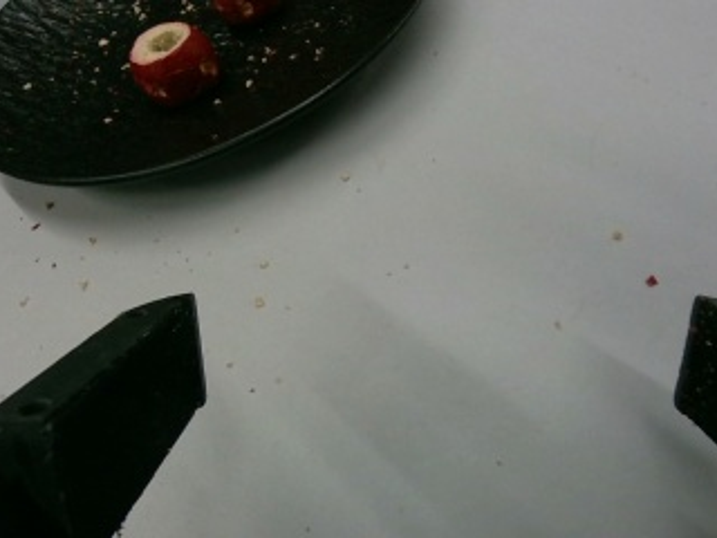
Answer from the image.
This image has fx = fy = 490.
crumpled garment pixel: crumpled garment not visible
plate (x, y): (57,124)
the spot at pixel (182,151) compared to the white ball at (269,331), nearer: not in this picture
estimated depth of the spot at pixel (382,184) (cm): 15.8
